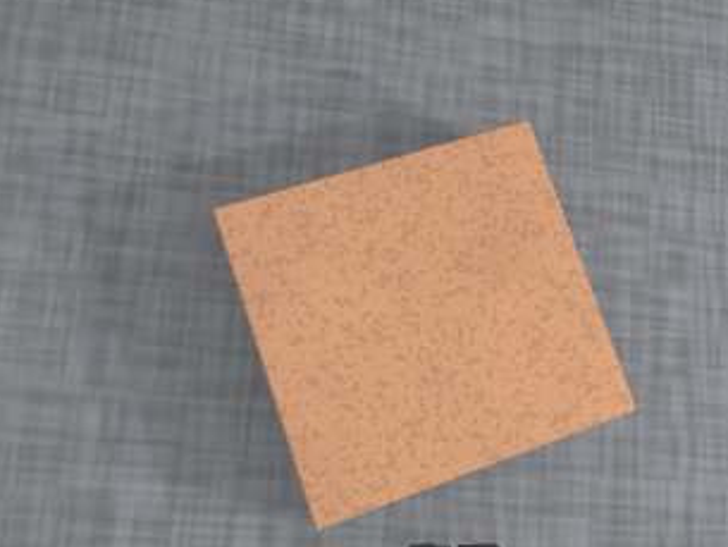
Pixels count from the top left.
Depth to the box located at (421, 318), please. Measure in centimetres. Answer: 27.3 cm
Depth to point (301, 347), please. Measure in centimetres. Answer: 26.8 cm
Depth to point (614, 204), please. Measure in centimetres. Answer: 32.8 cm
